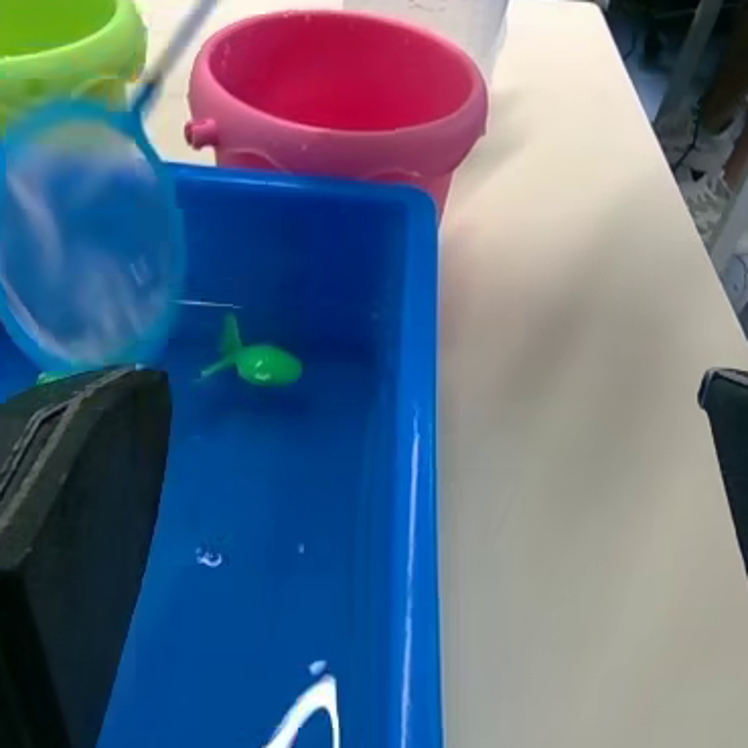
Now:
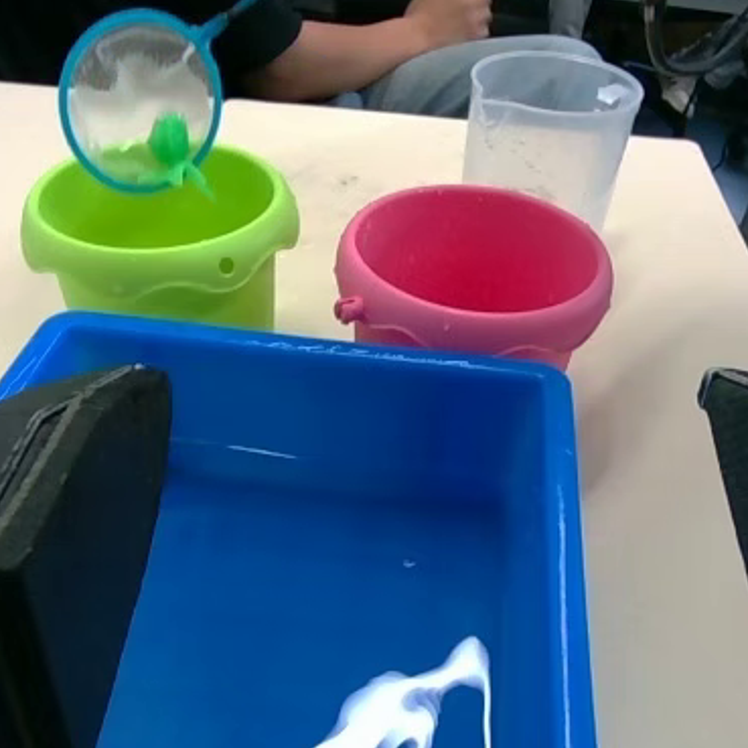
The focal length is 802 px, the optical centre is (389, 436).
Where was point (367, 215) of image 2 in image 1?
[225, 36]
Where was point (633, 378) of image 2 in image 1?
[521, 233]
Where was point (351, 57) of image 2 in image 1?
out of view
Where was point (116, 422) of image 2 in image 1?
on the gripper
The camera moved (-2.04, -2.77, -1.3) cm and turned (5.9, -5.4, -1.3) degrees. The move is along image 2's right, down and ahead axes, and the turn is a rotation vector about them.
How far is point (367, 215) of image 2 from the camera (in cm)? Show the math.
Match in image 1: (225, 36)
Lens distortion: small
With the camera's turn undone = (225, 36) rotated by (-5.9, 5.4, 1.3) degrees = (316, 137)
Shift in y = 137 - 215 = -78 px
Pixels from centre = 137 - 436 = -299 px
Depth = (focal length × move down - pixels from centre × move ahead) / shift = (802 × (-2.77) - (-299) × (-1.3)) / (-78) = (-2221.54 - 388.7) / (-78) = -2610.24 / (-78) = 33.5 cm
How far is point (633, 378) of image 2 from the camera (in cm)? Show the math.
Match in image 1: (521, 233)
Lens distortion: small
With the camera's turn undone = (521, 233) rotated by (-5.9, 5.4, 1.3) degrees = (600, 320)
Shift in y = 320 - 378 = -58 px
Pixels from centre = 320 - 436 = -116 px
Depth = (focal length × move down - pixels from centre × move ahead) / shift = (802 × (-2.77) - (-116) × (-1.3)) / (-58) = (-2221.54 - 150.8) / (-58) = -2372.34 / (-58) = 40.9 cm
